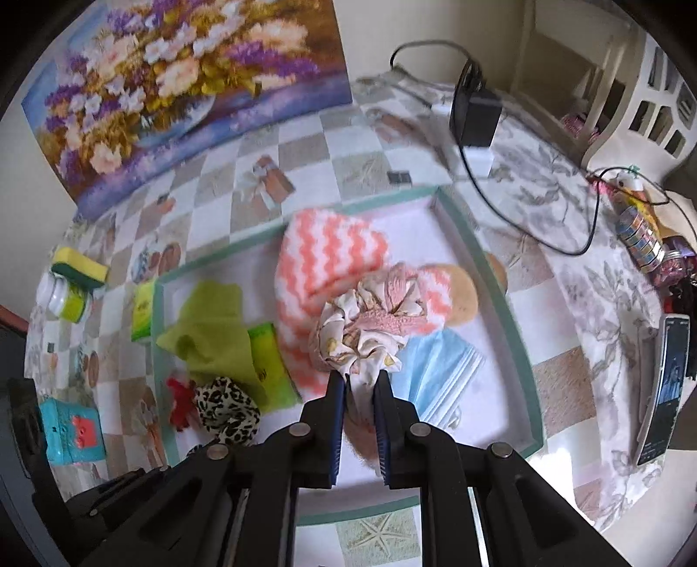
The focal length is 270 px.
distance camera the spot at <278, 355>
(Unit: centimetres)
Roughly 18.3 cm.

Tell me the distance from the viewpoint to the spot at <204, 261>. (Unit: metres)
Roughly 0.223 m.

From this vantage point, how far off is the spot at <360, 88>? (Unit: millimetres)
Roughly 343 mm.

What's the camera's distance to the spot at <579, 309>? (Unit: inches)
Roughly 7.5 in.

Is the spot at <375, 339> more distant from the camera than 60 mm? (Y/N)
Y.

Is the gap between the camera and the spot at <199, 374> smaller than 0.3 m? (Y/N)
Y.

